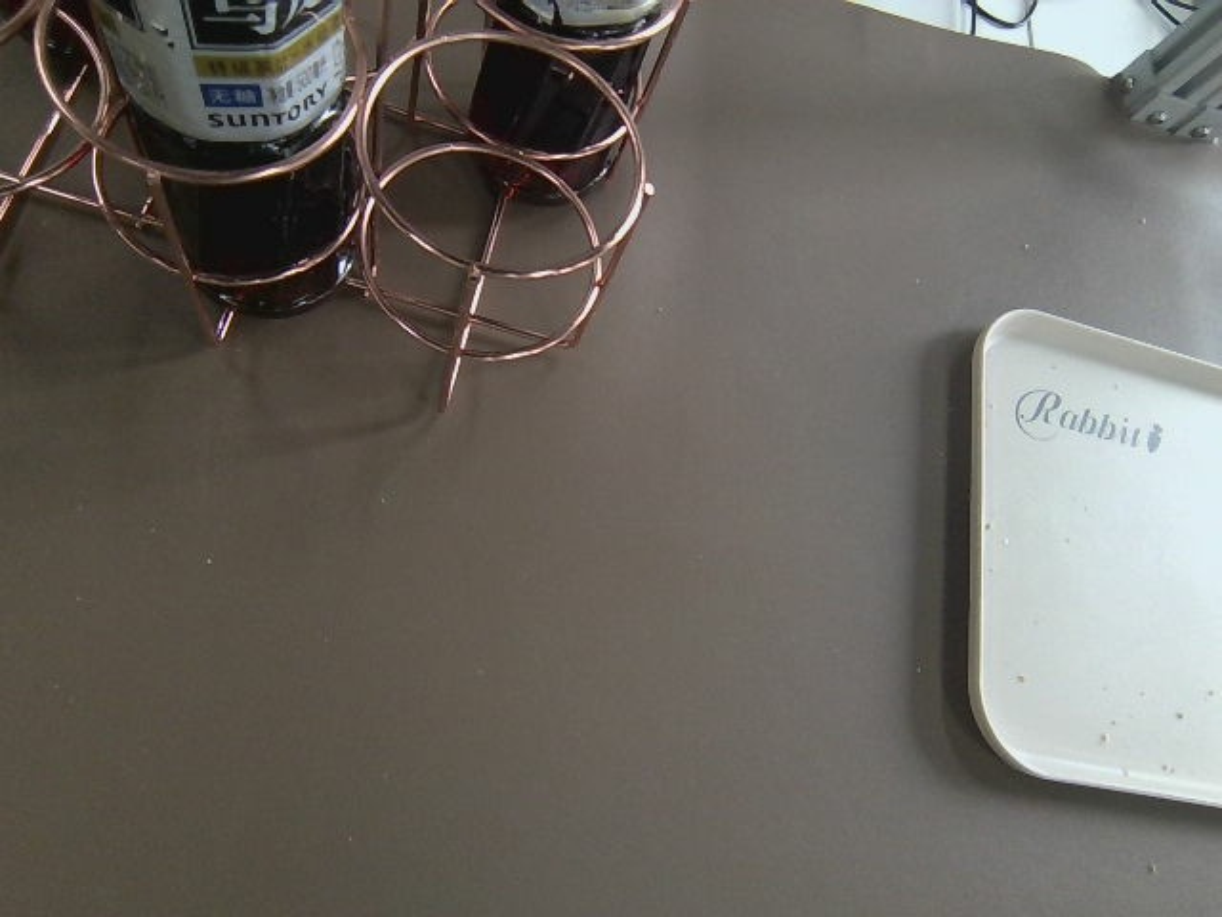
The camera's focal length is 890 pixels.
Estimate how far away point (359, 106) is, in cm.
25.8
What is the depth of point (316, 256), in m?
0.305
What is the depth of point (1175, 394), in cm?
46.2
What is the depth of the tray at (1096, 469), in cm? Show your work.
True span ≈ 22.0 cm
Edge pixels: (1095, 331), (1095, 786)
Span in the image = 786 - 331 = 455 px
Distance = focal length * true span / span in the image = 890 * 22.0 / 455 = 43.0 cm
